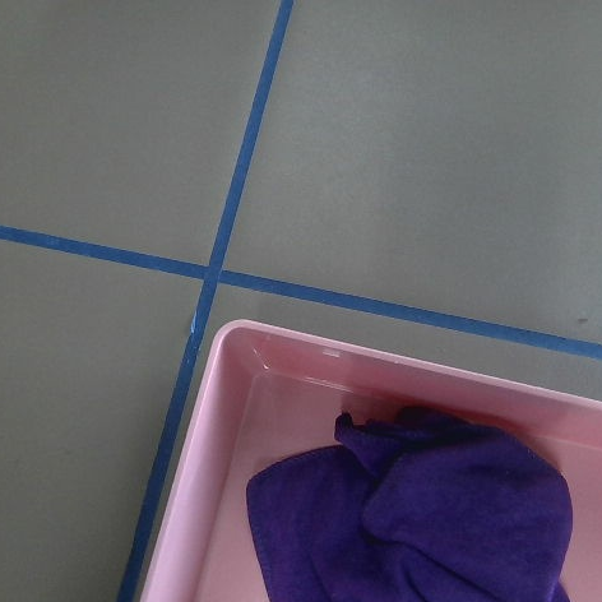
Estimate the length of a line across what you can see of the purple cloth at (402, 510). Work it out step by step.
Physical size: about 19.1 cm
Edges: (249, 510), (570, 510)
Size in pixels = 570 - 249 = 321 px
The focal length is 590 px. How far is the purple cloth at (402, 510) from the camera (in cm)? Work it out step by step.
Depth = focal length * physical size / size in pixels = 590 * 19.1 / 321 = 35.1 cm
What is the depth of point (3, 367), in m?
0.41
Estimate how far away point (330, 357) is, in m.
0.33
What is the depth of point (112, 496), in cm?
38.4
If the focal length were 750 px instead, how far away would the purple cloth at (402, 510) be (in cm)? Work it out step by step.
Depth = focal length * physical size / size in pixels = 750 * 19.1 / 321 = 44.6 cm
